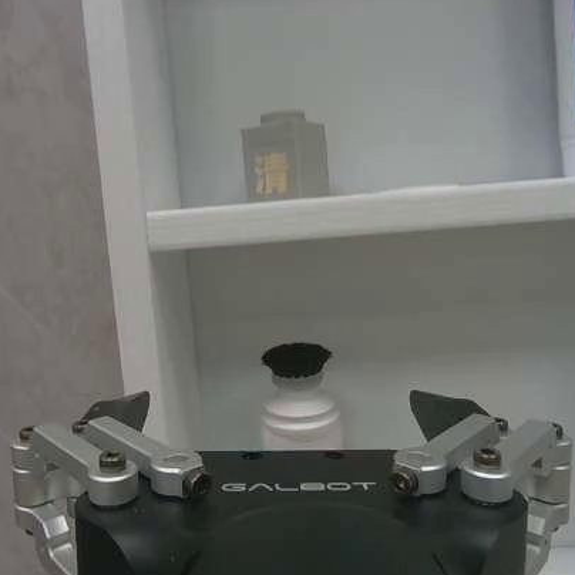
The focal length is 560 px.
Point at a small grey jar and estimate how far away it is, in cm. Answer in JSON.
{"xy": [285, 157], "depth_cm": 27.2}
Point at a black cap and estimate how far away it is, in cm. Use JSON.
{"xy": [296, 359], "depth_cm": 28.3}
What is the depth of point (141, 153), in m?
0.244
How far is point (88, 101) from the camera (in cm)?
33.3
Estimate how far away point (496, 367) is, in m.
0.333
